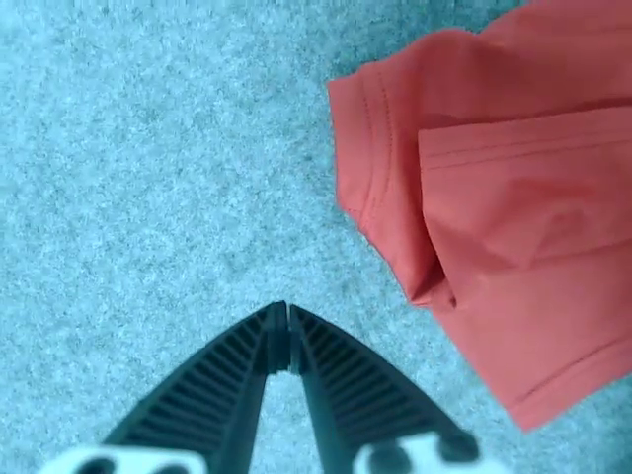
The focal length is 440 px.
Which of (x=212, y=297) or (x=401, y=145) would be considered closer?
(x=401, y=145)

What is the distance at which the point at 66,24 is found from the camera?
10.47 inches

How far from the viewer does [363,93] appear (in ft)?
0.672

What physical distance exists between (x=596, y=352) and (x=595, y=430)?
4.4cm

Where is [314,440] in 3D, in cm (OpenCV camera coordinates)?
(0.0, 12.5, 27.5)

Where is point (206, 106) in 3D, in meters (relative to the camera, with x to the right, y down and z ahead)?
(-0.061, -0.075, 0.255)

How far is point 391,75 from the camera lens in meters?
0.202

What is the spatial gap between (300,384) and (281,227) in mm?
97

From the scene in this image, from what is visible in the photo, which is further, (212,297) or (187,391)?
(212,297)

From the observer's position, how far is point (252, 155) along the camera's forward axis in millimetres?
253

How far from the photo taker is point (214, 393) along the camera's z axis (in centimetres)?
9.4

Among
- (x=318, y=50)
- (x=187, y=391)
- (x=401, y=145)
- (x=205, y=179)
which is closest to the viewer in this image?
(x=187, y=391)

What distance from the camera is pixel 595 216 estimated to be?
0.212m

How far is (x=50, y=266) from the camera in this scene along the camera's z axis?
297mm

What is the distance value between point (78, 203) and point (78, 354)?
0.102 meters

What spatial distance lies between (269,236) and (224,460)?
0.606 feet

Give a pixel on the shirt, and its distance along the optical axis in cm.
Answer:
(513,227), 21.3 cm

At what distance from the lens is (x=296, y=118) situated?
24.4cm
